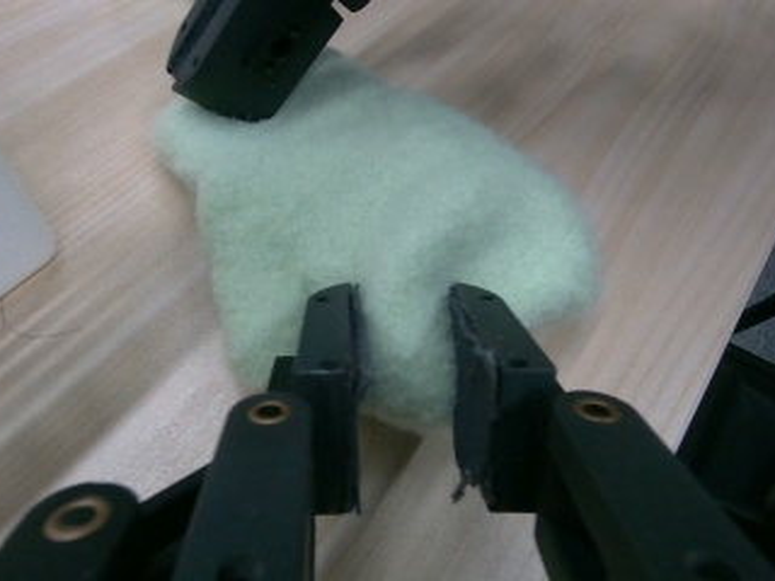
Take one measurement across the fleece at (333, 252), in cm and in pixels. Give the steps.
Real size ~ 7.7 cm
Edge pixels: (214, 293), (553, 178)
Size in the image = sqrt((553 - 214)**2 + (293 - 178)**2) = 358 px
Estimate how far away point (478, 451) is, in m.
0.077
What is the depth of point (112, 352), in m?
0.117
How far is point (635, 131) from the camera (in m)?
0.160
